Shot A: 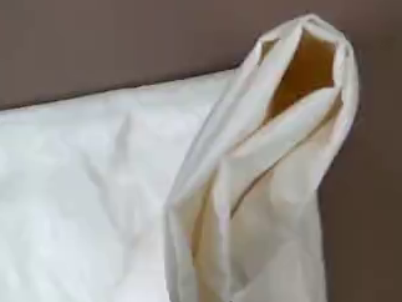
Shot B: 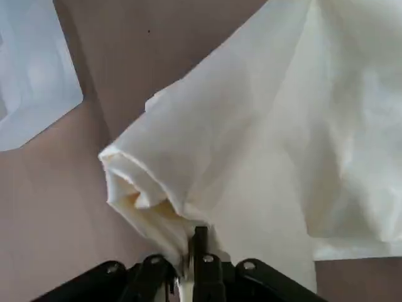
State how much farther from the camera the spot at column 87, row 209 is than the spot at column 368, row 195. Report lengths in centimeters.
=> Just about 24.5 centimetres.
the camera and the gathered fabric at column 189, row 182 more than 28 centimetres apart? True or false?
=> False.
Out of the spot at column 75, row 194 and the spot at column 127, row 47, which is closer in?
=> The spot at column 127, row 47.
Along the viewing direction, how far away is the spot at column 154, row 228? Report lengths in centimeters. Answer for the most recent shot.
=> Roughly 12.1 centimetres.
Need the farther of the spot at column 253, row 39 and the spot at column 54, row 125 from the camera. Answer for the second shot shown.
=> The spot at column 54, row 125 is the more distant one.
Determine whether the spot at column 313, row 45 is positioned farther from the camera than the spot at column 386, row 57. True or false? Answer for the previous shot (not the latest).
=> False.
